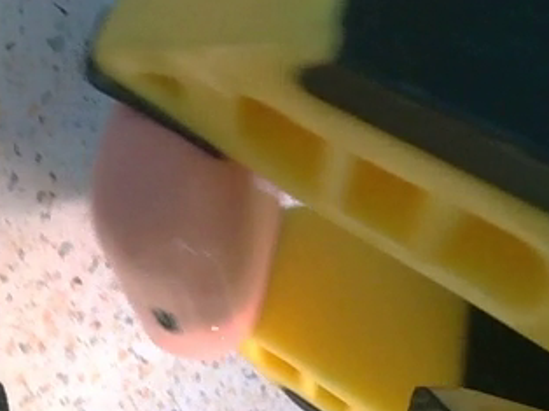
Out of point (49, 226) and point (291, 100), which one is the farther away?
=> point (49, 226)
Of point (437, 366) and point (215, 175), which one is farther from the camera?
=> point (437, 366)
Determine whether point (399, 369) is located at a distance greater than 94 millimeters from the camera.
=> yep
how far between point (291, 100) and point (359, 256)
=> approx. 73 millimeters
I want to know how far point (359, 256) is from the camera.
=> approx. 134 millimeters
